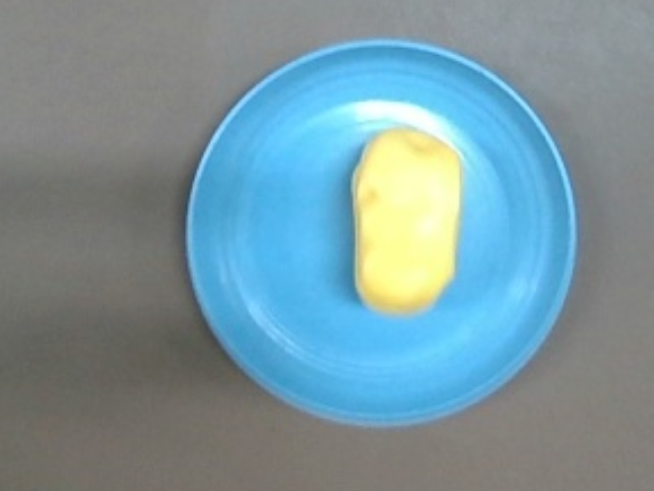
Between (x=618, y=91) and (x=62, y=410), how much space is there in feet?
1.138

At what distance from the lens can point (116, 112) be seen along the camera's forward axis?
46.4 cm

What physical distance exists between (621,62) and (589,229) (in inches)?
3.53

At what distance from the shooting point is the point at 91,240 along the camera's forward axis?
18.72 inches

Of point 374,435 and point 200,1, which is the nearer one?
point 200,1

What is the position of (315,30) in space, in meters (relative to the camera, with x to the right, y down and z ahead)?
(-0.006, -0.112, 0.453)

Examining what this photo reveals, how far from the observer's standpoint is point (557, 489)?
1.596 ft

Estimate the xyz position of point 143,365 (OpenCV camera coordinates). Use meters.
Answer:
(-0.100, 0.065, 0.485)

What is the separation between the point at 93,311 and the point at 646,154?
1.010ft

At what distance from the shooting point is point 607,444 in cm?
48.1

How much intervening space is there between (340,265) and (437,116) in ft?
0.309

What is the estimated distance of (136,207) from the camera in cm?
47.2

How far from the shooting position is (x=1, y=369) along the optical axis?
1.603 ft

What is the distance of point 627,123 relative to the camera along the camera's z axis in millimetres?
454

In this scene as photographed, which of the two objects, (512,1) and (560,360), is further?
(560,360)

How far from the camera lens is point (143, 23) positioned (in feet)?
1.496

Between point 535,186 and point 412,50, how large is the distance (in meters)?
0.095

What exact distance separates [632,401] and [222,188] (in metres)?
0.251

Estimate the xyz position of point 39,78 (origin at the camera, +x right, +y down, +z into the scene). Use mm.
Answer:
(-151, -88, 463)

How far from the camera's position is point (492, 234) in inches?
18.20
